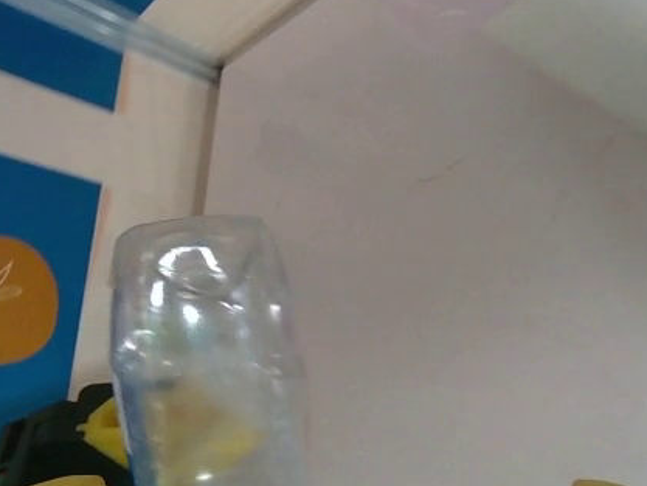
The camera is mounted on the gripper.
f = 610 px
The camera sees the spot at pixel <50, 76> at a depth of 85.1cm.
Between the spot at pixel <129, 25> and the spot at pixel <491, 342>, the one more in the foreground is the spot at pixel <491, 342>.
The spot at pixel <93, 244> is at a depth of 84.9cm.
Of the spot at pixel <636, 84> and the spot at pixel <252, 95>, the one sitting further away is the spot at pixel <252, 95>.
The distance from the camera to the spot at pixel <62, 131> is 85.0cm.
